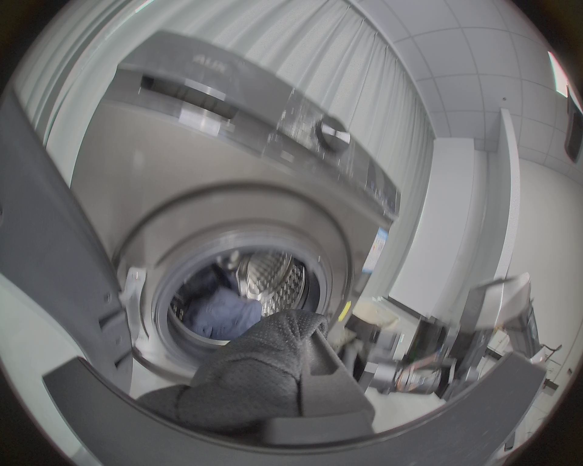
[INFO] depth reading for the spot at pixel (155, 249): 15.4 cm
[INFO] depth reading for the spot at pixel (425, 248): 185.6 cm
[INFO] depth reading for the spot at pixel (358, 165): 25.5 cm
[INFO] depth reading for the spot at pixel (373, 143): 109.4 cm
